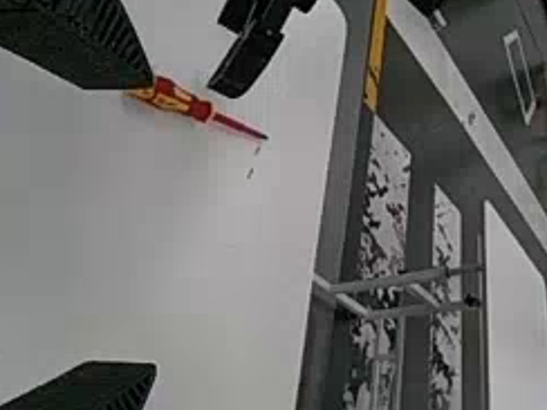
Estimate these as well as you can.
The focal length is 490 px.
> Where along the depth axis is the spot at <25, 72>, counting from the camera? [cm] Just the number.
42.9
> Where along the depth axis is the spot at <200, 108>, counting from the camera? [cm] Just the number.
53.7
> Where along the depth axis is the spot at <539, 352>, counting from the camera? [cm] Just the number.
136.1
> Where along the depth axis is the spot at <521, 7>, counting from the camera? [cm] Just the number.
686.1
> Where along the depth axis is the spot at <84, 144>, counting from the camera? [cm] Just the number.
45.1
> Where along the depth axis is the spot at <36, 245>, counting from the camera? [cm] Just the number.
40.2
